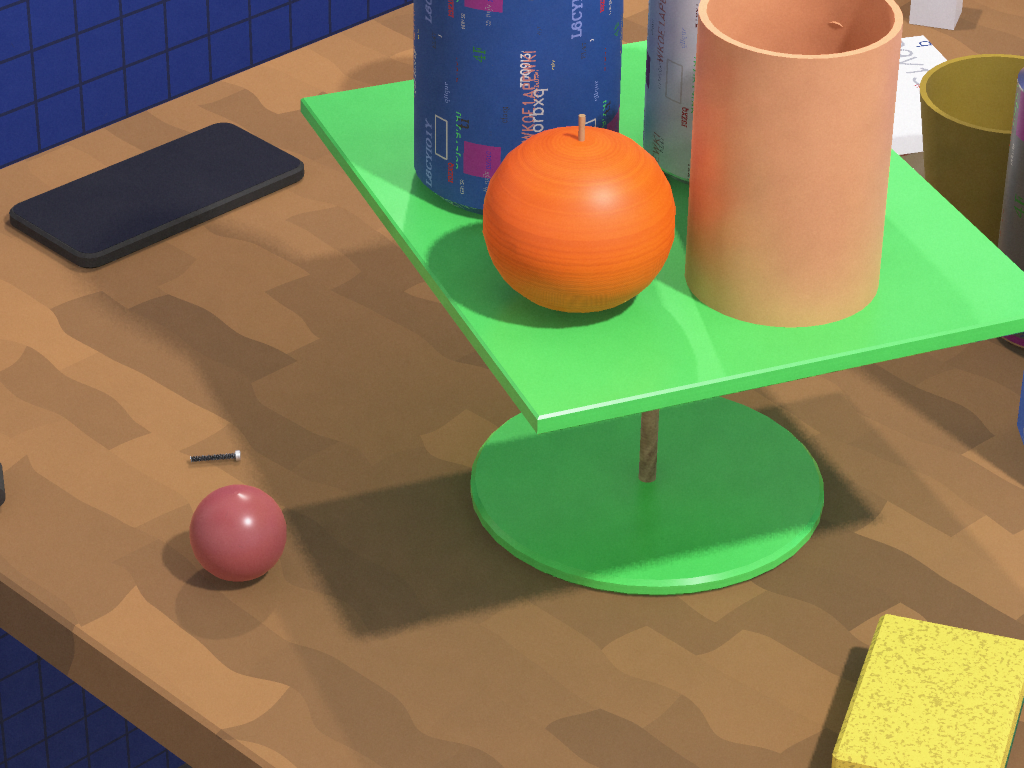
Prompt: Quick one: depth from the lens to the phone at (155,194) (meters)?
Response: 1.48m

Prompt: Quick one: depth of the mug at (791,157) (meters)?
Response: 1.08m

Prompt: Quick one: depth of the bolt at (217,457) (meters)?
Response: 1.30m

